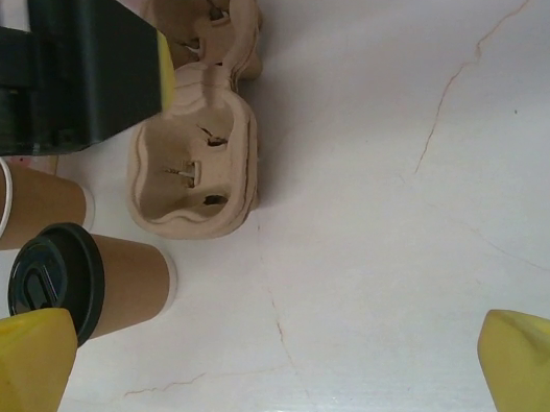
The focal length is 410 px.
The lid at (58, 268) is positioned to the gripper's left.
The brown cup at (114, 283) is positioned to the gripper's left.
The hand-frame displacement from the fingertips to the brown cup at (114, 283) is 11.2 cm left, 11.6 cm down and 15.2 cm forward.
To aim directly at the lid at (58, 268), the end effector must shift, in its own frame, down.
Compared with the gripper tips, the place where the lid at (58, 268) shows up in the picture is higher.
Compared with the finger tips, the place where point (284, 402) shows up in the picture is lower.
